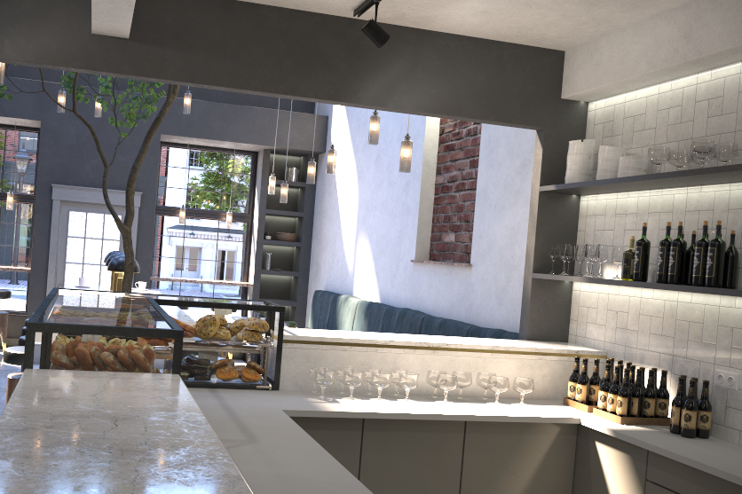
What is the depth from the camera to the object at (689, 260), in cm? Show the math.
Opposite edges: (692, 230), (686, 284)
Real span across the line of sight ≈ 27.6 cm
Apparent span = sqrt((692 - 686)^2 + (284 - 230)^2) = 54 px
Focal length ≈ 790 px
Distance = focal length * real span / apparent span = 790 * 27.6 / 54 = 403.8 cm
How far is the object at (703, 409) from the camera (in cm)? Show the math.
Opposite edges: (706, 380), (703, 438)
Real span across the line of sight ≈ 28.4 cm
Apparent span = sqrt((706 - 703)^2 + (438 - 380)^2) = 58 px
Distance = focal length * real span / apparent span = 790 * 28.4 / 58 = 386.8 cm
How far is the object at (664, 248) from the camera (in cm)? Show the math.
Opposite edges: (667, 222), (661, 283)
Real span across the line of sight ≈ 31.6 cm
Apparent span = sqrt((667 - 661)^2 + (283 - 222)^2) = 61 px
Distance = focal length * real span / apparent span = 790 * 31.6 / 61 = 409.2 cm
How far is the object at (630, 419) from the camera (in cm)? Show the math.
Opposite edges: (593, 413), (670, 424)
Real span across the line of sight ≈ 40.5 cm
Apparent span = sqrt((670 - 593)^2 + (424 - 413)^2) = 78 px
Distance = focal length * real span / apparent span = 790 * 40.5 / 78 = 410.2 cm
